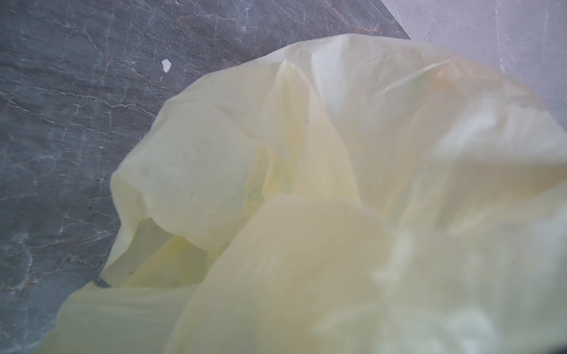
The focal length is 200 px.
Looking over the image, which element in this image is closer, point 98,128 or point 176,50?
point 98,128

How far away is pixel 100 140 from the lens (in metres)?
0.129

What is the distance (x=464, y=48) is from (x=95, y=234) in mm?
602

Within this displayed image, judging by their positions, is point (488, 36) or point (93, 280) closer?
point (93, 280)

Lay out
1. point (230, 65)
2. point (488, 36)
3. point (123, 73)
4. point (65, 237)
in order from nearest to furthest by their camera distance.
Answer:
point (65, 237)
point (123, 73)
point (230, 65)
point (488, 36)

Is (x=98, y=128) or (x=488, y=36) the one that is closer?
(x=98, y=128)

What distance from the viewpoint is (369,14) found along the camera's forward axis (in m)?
0.327

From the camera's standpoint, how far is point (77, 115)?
0.126m

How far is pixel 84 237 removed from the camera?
11.8 cm

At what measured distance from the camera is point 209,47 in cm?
17.7

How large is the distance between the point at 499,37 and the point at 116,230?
61.4cm

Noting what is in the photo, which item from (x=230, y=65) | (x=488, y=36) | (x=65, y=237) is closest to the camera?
(x=65, y=237)

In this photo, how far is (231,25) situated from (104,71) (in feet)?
0.378

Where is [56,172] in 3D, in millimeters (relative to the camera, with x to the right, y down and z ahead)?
(-134, 1, 117)

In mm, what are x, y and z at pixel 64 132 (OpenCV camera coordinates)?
(-135, -22, 122)

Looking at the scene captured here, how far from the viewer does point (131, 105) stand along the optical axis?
0.141m

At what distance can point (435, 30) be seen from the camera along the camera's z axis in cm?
37.7

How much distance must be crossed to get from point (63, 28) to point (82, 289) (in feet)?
0.512

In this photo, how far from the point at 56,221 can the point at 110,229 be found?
0.99 inches

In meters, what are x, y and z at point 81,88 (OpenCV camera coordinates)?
(-0.132, -0.050, 0.130)

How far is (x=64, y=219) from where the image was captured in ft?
0.378

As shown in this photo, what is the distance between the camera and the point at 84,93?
13.0 centimetres

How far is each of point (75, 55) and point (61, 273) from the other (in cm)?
12.8
